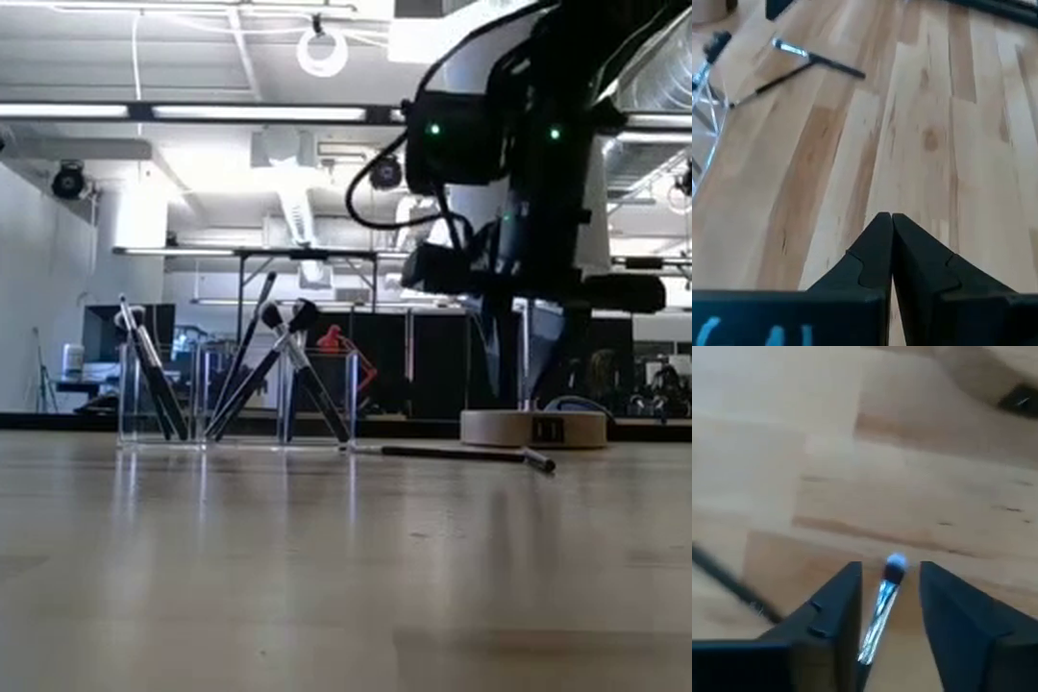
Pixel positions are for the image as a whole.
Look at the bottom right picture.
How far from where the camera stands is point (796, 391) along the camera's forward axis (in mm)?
149

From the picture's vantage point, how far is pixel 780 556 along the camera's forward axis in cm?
15.3

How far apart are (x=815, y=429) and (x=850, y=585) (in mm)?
92

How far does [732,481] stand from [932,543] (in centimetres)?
10.1

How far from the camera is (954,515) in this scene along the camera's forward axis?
5.83 inches

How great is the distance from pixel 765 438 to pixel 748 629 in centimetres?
9.4

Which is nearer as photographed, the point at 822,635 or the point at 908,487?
the point at 822,635

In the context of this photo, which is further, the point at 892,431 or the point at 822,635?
the point at 892,431

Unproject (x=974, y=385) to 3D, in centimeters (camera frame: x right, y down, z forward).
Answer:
(4.8, -5.9, 13.7)

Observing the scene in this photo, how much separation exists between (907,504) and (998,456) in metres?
0.048

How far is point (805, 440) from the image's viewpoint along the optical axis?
150 millimetres

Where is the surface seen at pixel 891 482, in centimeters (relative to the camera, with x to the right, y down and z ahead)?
(1.3, -1.7, 14.9)

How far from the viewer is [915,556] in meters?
0.150

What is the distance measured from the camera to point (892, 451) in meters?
0.148

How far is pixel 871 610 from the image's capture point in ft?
0.500

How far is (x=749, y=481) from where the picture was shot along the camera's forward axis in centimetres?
15.2

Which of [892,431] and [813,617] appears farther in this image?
[892,431]

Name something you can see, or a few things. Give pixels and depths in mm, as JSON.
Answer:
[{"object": "brush", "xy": [882, 604], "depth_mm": 152}]
